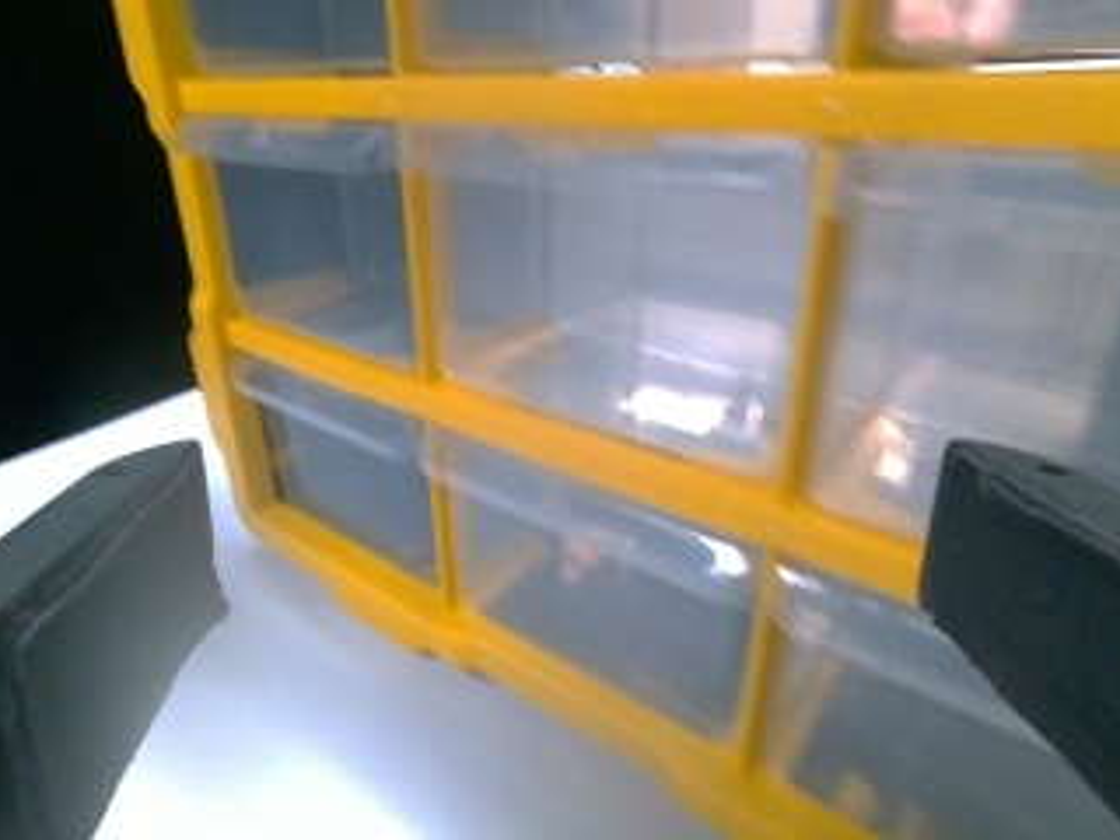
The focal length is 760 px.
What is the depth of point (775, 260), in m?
0.170
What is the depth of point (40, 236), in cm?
113.3
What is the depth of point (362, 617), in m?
0.328
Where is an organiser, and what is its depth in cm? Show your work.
Position in the image: (621, 239)
Endpoints: (604, 429), (616, 135)
Apparent span = √((616 − 604)² + (429 − 135)²) = 294 px
True span ≈ 8.1 cm
Distance from the camera = focal length × true span / apparent span = 760 × 8.1 / 294 = 20.9 cm
